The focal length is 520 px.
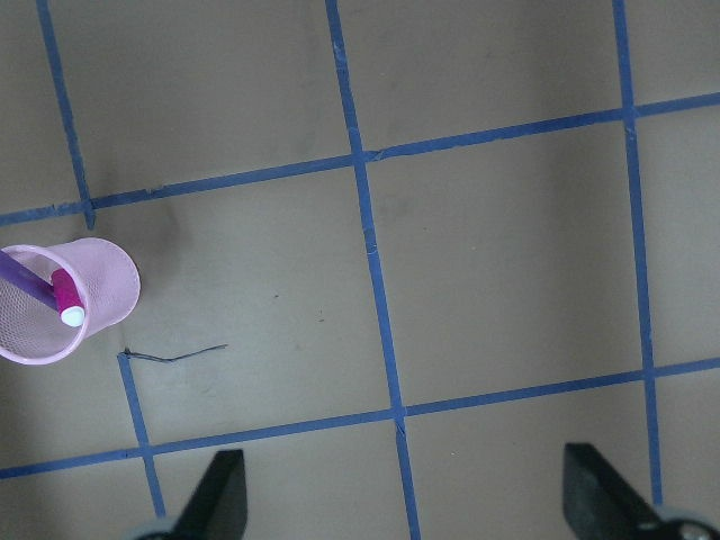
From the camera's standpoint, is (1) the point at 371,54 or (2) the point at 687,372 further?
(2) the point at 687,372

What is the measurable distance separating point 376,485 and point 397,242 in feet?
0.778

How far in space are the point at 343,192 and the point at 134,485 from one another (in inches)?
13.74

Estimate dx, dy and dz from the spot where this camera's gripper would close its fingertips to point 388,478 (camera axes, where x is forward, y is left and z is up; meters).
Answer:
(0.345, -0.014, -0.144)

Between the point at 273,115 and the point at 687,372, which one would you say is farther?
the point at 687,372

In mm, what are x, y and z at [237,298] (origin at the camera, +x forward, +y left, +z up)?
(478, 114, -26)

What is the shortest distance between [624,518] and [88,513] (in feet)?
1.811

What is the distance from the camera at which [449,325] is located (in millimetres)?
481

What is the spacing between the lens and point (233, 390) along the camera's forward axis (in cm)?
49.2

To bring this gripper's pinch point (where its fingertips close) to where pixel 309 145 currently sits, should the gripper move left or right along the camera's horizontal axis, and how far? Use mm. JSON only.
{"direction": "left", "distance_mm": 57}

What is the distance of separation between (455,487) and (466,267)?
0.216 metres

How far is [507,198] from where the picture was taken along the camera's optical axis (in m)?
0.462

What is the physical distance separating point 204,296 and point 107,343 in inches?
4.05

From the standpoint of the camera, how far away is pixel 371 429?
0.497m

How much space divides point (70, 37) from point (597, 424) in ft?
1.924

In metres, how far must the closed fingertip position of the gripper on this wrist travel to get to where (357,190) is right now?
0.328

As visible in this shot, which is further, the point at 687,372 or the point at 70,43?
the point at 687,372

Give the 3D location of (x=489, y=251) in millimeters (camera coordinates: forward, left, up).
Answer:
(470, -114, 17)

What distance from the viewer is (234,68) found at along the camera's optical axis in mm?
446

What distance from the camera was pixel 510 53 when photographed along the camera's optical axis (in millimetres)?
443

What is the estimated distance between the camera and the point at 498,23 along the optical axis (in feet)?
1.440

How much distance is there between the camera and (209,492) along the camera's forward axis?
0.396ft

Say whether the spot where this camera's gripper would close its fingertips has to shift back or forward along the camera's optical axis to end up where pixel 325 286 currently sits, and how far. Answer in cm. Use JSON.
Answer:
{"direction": "forward", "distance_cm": 31.6}

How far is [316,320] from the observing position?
18.93 inches

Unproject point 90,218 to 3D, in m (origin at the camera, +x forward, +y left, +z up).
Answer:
(0.467, 0.243, 0.046)
